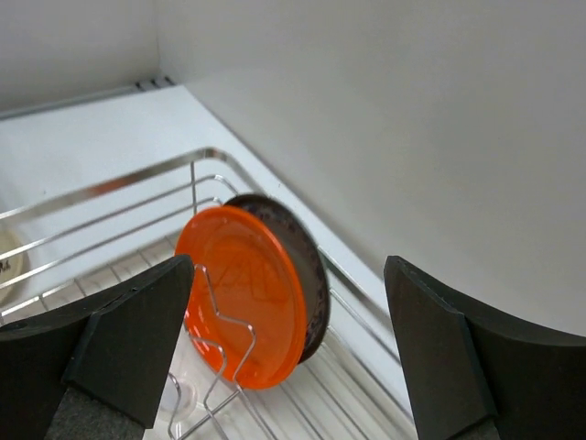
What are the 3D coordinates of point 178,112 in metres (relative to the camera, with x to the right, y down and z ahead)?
(-0.205, -0.175, 0.596)

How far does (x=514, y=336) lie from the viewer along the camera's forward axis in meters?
0.07

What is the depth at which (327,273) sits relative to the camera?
25.9cm

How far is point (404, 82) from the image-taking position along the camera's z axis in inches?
13.38

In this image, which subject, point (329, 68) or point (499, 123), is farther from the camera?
point (329, 68)

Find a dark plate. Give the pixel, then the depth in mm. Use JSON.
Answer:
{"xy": [309, 266], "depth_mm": 258}

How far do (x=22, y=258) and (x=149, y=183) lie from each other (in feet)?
0.55

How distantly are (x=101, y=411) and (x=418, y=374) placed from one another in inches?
3.34

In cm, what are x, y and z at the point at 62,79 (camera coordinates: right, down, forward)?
(-38.7, -22.4, 57.6)

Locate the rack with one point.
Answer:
(119, 188)

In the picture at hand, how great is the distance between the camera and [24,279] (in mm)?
361

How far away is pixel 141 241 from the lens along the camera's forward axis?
1.386 feet

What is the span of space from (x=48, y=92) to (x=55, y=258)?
13.47 inches

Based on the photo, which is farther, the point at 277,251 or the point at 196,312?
the point at 196,312

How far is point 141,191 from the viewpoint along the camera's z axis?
47.2 cm

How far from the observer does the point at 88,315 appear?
0.08 metres

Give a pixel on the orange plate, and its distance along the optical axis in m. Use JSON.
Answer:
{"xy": [243, 293], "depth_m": 0.289}

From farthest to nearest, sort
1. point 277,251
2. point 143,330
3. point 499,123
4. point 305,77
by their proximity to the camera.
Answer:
point 305,77 > point 499,123 > point 277,251 > point 143,330

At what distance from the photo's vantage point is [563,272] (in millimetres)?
311

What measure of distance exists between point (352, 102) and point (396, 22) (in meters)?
0.09
